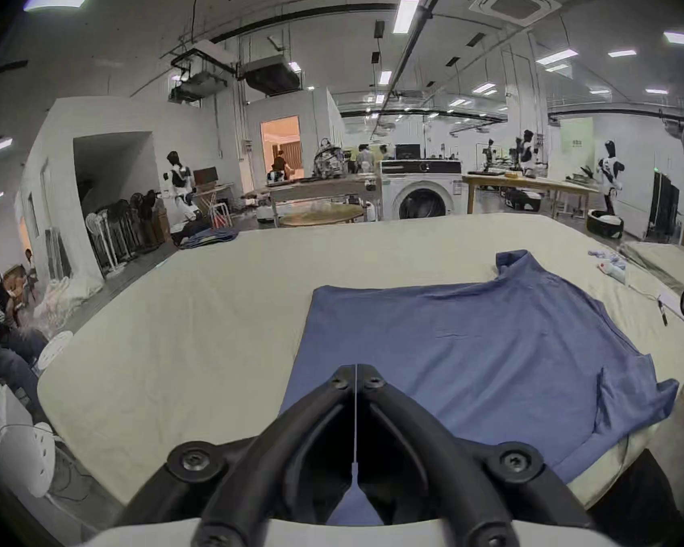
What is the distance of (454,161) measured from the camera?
1334 mm

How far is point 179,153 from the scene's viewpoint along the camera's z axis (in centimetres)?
386.8

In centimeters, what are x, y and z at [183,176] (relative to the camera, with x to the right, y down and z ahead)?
(-255.2, -151.6, 290.0)

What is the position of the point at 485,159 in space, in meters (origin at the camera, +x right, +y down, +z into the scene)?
(4.168, -3.311, 5.284)

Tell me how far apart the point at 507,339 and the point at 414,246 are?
451 mm

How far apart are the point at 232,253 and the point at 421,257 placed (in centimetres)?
67.1

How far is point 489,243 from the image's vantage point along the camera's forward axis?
2.257ft

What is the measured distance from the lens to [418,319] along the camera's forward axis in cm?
40.8

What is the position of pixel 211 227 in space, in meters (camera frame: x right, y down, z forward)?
(-2.228, -0.758, 3.453)

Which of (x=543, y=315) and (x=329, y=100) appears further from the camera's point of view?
(x=329, y=100)

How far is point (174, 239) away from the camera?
310.5cm

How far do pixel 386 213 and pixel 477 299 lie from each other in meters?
1.213

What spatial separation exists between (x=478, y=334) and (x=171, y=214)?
538.7 centimetres

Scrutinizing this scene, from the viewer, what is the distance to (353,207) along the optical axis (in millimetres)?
1998

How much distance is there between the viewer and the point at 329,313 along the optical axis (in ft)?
1.471

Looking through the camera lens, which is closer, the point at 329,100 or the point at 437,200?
the point at 437,200

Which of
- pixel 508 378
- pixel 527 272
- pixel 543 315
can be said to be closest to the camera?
pixel 508 378

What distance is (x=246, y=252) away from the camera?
0.814 meters

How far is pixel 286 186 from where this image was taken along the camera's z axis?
5.120 feet

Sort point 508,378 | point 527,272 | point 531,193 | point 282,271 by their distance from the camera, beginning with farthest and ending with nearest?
point 531,193 > point 282,271 > point 527,272 > point 508,378

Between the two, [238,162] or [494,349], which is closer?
[494,349]

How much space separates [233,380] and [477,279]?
555mm

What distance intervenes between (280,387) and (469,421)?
0.861ft
